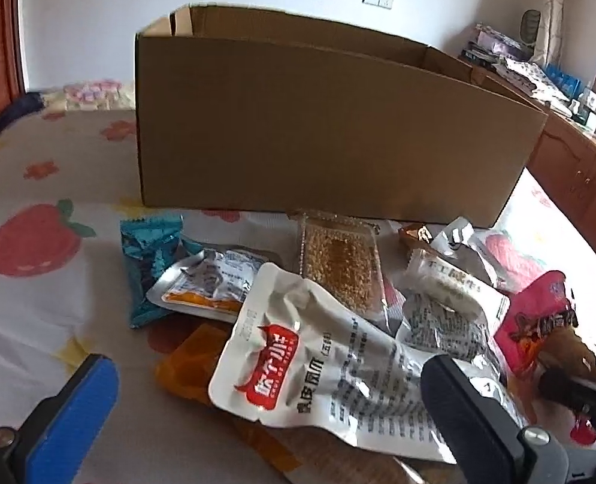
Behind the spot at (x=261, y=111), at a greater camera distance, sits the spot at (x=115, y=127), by 13 centimeters.
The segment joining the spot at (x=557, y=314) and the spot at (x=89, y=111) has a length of 48 centimeters.
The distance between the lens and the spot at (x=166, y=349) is 16 centimeters.
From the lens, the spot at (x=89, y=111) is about 36 centimeters away.
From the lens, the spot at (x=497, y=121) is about 23 centimeters away.
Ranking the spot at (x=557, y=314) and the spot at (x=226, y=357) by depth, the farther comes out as the spot at (x=557, y=314).
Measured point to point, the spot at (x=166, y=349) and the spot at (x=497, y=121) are 26 centimeters apart.
